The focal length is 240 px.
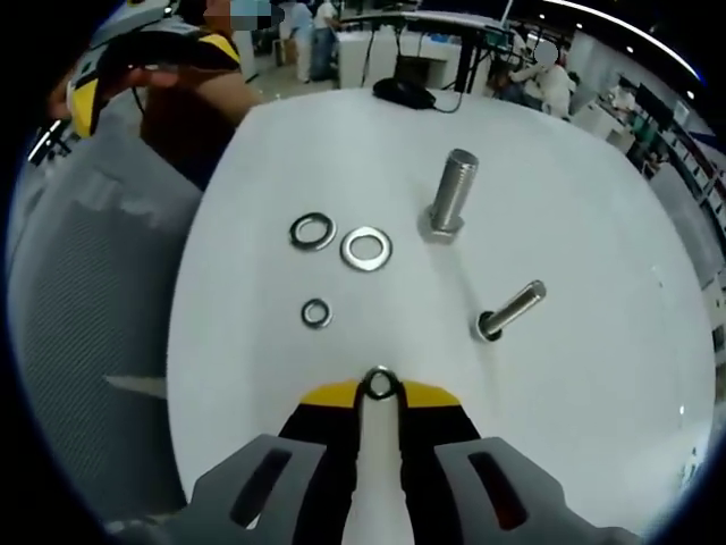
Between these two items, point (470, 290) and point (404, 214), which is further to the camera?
point (404, 214)

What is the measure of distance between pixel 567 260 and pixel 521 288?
0.075 meters

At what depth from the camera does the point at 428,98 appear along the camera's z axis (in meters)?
0.289

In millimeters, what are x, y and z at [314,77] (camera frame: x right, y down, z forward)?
(-872, -3054, 2659)

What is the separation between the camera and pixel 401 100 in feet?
0.974

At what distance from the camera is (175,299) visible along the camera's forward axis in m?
0.147

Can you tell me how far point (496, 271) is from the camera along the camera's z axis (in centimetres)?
16.0

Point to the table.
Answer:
[591, 227]

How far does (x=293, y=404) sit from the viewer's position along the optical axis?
0.387 ft

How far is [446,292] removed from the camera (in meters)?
0.153

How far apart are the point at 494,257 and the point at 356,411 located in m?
0.146

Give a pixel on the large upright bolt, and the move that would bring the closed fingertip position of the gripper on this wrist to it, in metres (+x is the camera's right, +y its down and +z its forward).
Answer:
(453,196), offset (0.046, -0.112, 0.012)

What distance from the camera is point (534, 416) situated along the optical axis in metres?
0.110

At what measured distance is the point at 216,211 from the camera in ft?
0.629

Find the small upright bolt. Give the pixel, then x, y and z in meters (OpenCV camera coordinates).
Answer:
(512,310), at (0.070, 0.016, 0.104)

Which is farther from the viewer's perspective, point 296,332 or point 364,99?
point 364,99

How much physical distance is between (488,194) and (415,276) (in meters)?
0.122

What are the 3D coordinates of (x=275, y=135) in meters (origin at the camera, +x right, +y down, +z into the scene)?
(-0.127, -0.186, 0.258)

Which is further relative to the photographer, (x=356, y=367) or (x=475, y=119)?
(x=475, y=119)

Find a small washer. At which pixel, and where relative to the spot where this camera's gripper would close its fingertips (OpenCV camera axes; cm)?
(382, 385), offset (0.2, -0.2, -0.1)
